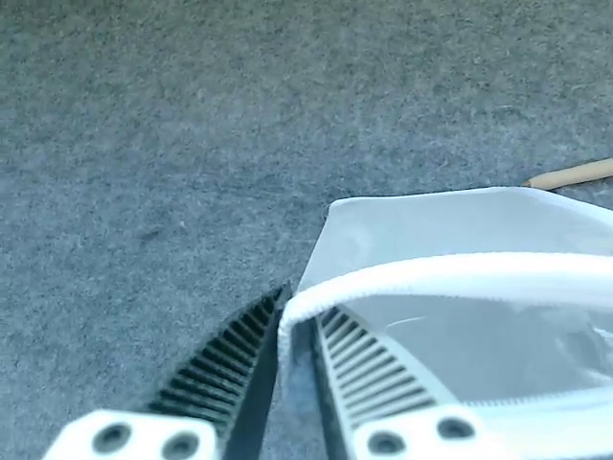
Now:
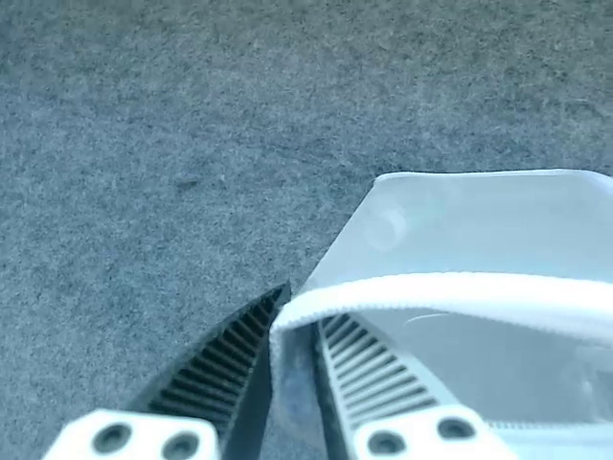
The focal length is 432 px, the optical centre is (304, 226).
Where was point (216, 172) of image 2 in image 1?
[176, 219]
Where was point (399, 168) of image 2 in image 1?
[348, 192]
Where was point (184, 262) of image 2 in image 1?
[155, 310]
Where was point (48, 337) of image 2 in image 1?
[29, 403]
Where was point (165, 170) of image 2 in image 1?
[127, 224]
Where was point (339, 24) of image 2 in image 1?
[275, 66]
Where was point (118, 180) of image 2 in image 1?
[82, 240]
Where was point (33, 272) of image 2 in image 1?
[8, 341]
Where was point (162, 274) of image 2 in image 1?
[134, 325]
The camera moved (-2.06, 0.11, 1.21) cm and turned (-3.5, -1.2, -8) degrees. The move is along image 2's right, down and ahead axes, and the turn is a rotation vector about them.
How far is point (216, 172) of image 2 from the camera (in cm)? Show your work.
In image 1: (176, 219)
Lens distortion: small
With the camera's turn undone = (176, 219) rotated by (3.5, 1.2, 8) degrees = (189, 176)
Parallax in x = 189 - 216 = -27 px
Pixels from centre = 189 - 304 = -115 px
Depth = (focal length * move right - pixels from centre * move ahead) / parallax = (432 * (-2.06) - (-115) * 1.21) / (-27) = (-889.92 - (-139.15)) / (-27) = -750.77 / (-27) = 27.8 cm
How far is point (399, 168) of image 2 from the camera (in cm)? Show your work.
In image 1: (348, 192)
Lens distortion: small
With the camera's turn undone = (348, 192) rotated by (3.5, 1.2, 8) degrees = (364, 172)
Parallax in x = 364 - 399 = -35 px
Pixels from centre = 364 - 304 = 60 px
Depth = (focal length * move right - pixels from centre * move ahead) / parallax = (432 * (-2.06) - 60 * 1.21) / (-35) = (-889.92 - 72.6) / (-35) = -962.52 / (-35) = 27.5 cm
